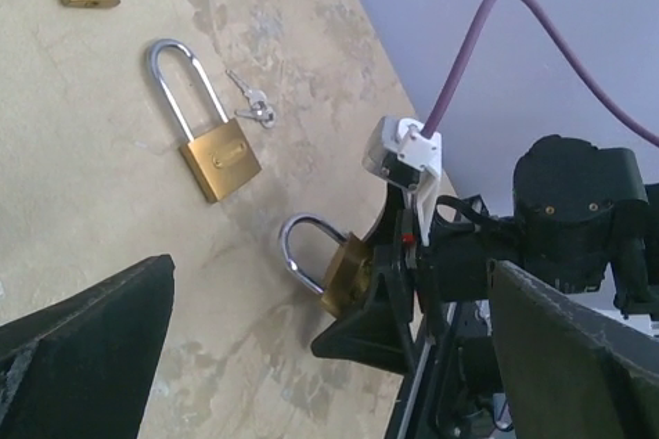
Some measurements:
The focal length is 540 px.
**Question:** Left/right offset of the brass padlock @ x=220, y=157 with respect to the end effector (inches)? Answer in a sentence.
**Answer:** The horizontal offset in the image from the tool tip to the brass padlock @ x=220, y=157 is 3.4 in left.

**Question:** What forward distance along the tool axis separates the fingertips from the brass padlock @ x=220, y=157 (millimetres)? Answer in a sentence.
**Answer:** Along where the gripper points, the separation between its tips and the brass padlock @ x=220, y=157 is 184 mm.

